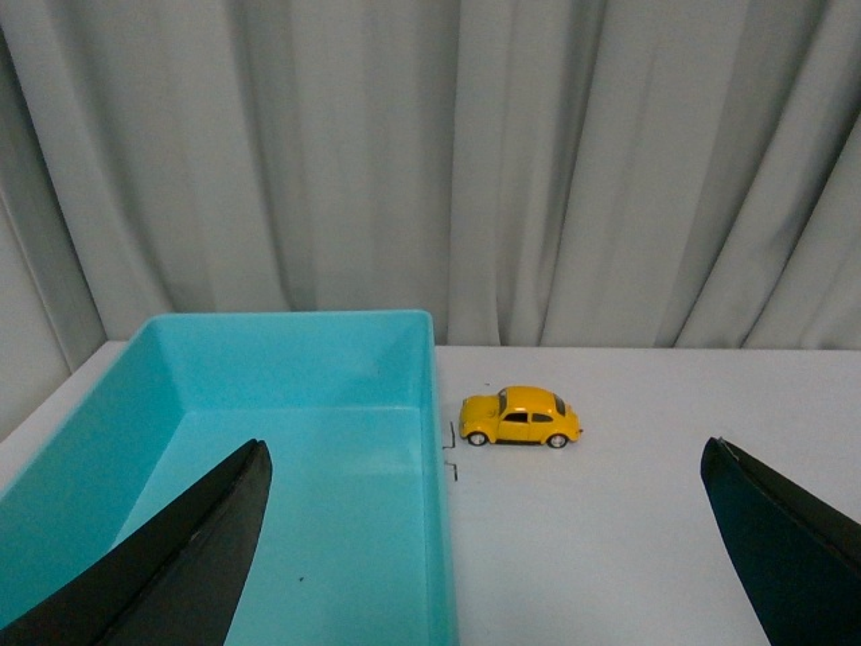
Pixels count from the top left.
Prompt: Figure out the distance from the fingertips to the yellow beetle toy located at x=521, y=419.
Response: 0.361 metres.

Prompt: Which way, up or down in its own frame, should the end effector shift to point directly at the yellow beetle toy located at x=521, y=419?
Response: Down.

